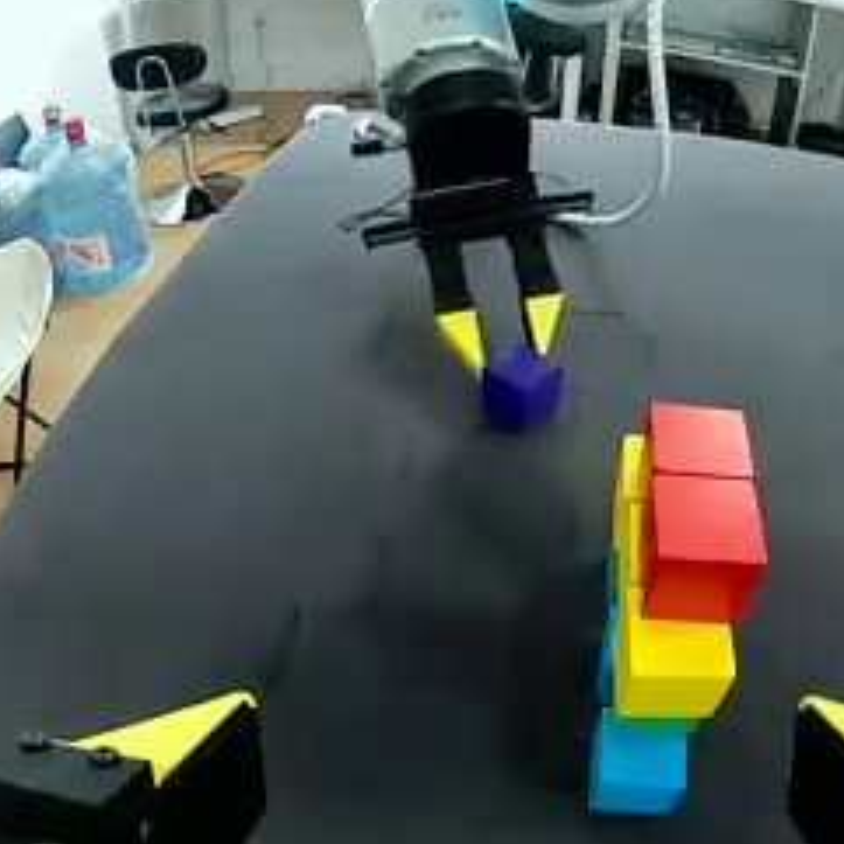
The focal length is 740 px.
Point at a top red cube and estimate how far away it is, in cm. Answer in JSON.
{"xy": [688, 439], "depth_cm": 22.3}
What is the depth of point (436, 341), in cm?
44.9
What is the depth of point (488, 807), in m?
0.248
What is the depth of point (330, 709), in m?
0.273
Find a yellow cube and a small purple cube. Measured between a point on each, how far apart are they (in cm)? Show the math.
Yellow cube: at (674, 667), depth ≈ 19.6 cm
Small purple cube: at (516, 379), depth ≈ 37.9 cm
Gap across the image ≈ 10.4 cm
Depth gap = 37.9 − 19.6 = 18.3 cm
Straight-line distance = √(gap across the image² + depth gap²) = √(10.4² + 18.3²) = 21.0 cm
